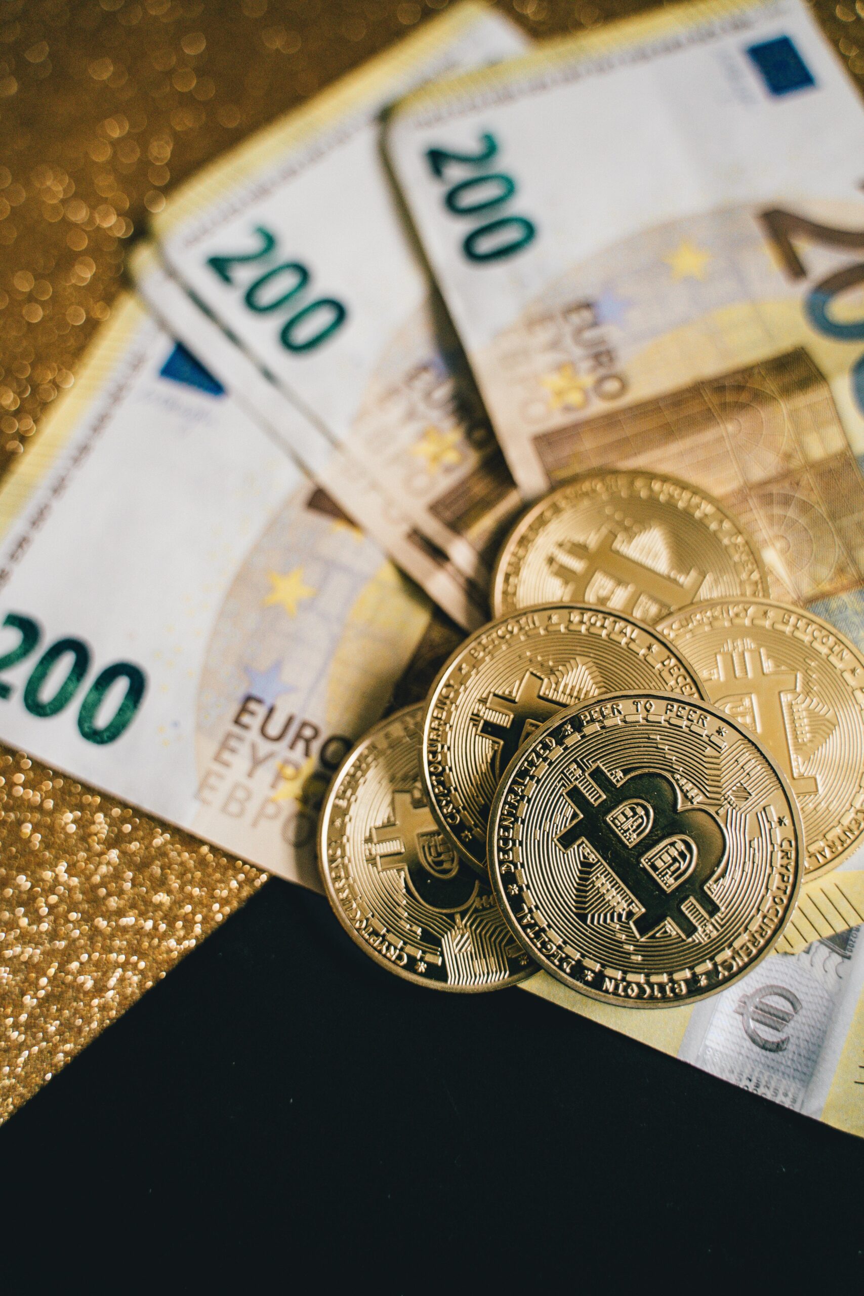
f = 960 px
* **the bitcoin coin at (645,848) camera range:** 12.1cm
* **distance camera to pixel (528,13):** 17.8cm
* **range the bitcoin coin at (645,848) to pixel (528,13):** 15.5cm
* **pixel (180,309) distance to camera:** 16.5cm
* **depth at pixel (536,119):** 16.4cm
* **pixel (130,824) z-depth:** 14.7cm
